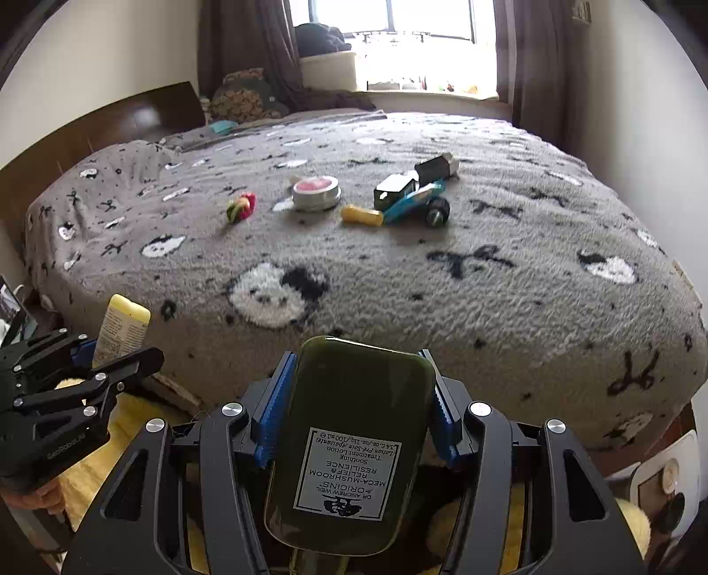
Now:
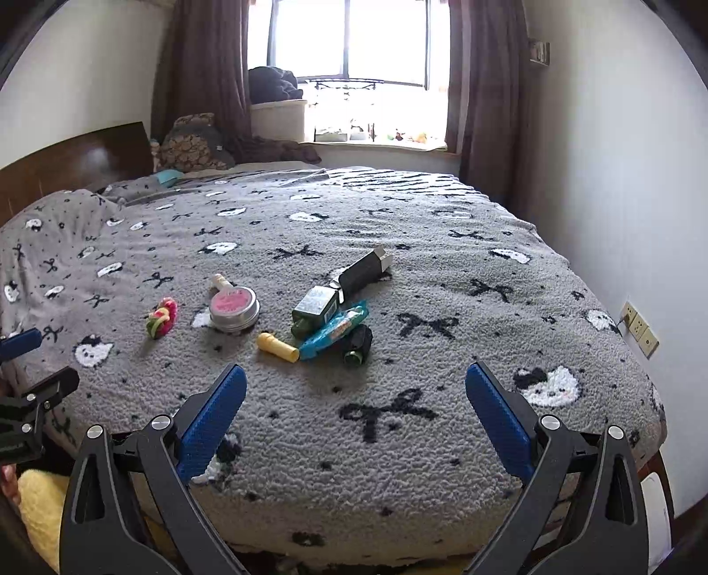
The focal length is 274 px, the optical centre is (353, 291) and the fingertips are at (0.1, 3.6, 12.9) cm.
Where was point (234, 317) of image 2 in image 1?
[318, 195]
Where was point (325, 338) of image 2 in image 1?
[409, 200]
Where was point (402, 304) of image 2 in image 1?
[471, 194]
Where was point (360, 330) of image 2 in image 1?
[439, 200]
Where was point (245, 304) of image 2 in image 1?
[328, 186]
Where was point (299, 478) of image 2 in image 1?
[390, 308]
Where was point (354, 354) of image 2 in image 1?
[436, 213]
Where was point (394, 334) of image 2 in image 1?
[468, 211]
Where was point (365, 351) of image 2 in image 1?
[446, 213]
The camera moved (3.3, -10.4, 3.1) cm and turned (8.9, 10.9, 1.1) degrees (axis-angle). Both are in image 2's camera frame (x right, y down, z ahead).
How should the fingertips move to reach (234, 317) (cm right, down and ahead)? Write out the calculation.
In image 1: (318, 195)
Lens distortion: too large to triangulate
Depth ≈ 31.3 cm
Right of the camera ≈ -14.6 cm
Down from the camera ≈ 3.3 cm
Offset = (right, down, depth) − fingertips = (-14.6, 3.3, 31.3) − (0.1, 3.6, 12.9) = (-14.7, -0.3, 18.4) cm
Between the fingers? no
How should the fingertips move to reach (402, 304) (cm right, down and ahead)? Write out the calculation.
In image 1: (471, 194)
Lens distortion: too large to triangulate
Depth ≈ 37.2 cm
Right of the camera = (x − centre x) × depth ÷ focal length = (402 − 353) × 37.2 ÷ 274 = 6.7 cm
Down from the camera = (y − centre y) × depth ÷ focal length = (304 − 291) × 37.2 ÷ 274 = 1.8 cm
Offset = (right, down, depth) − fingertips = (6.7, 1.8, 37.2) − (0.1, 3.6, 12.9) = (6.6, -1.8, 24.3) cm
Between the fingers? no
